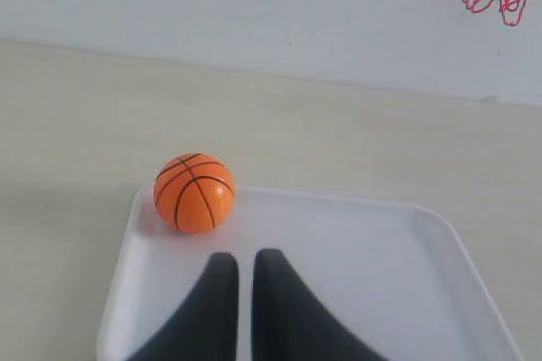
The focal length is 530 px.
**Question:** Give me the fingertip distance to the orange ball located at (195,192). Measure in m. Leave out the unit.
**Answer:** 0.252

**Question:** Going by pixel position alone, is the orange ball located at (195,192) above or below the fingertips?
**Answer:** above

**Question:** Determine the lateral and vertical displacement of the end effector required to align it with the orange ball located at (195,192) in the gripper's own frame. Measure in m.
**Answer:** left by 0.037 and down by 0.071

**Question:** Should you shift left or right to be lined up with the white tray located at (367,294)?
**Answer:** right

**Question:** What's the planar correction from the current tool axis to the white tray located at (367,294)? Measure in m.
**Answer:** right by 0.084 and down by 0.142

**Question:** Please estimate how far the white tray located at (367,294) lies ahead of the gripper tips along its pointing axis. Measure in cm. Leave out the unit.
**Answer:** 22.2

